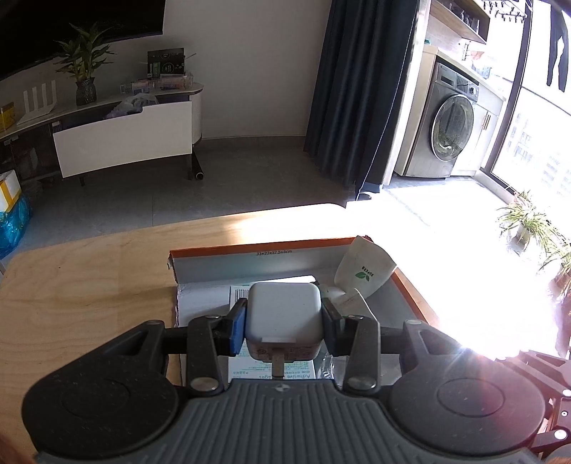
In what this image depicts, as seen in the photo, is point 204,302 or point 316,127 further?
point 316,127

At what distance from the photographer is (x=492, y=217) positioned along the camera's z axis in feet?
4.889

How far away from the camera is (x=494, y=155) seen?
5.856ft

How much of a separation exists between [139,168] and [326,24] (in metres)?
1.338

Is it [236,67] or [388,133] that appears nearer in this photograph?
[388,133]

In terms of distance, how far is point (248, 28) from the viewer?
1.051 metres

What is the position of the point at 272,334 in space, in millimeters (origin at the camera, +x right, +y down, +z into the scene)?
(-6, 41, 117)

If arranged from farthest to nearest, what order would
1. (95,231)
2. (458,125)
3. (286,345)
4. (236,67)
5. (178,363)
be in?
1. (458,125)
2. (236,67)
3. (95,231)
4. (178,363)
5. (286,345)

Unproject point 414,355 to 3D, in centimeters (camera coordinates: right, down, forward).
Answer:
(3.9, 3.3, 6.9)

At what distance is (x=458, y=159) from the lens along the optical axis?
66.00 inches

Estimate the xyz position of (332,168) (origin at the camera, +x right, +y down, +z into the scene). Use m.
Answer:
(0.247, -0.396, 1.337)

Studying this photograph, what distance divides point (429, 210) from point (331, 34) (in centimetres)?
114.0

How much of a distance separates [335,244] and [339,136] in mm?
1102

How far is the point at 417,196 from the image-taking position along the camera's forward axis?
4.801 ft

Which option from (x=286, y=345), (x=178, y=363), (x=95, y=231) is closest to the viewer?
(x=286, y=345)

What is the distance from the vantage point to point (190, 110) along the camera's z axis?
89.7cm

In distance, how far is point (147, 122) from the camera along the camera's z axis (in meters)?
0.849

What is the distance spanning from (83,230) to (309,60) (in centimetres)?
145.3

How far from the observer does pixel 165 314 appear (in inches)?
9.77

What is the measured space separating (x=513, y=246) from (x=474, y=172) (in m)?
0.983

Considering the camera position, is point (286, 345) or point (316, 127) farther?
point (316, 127)

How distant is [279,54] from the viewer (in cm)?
120.5

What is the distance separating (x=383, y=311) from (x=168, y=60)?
4.531ft
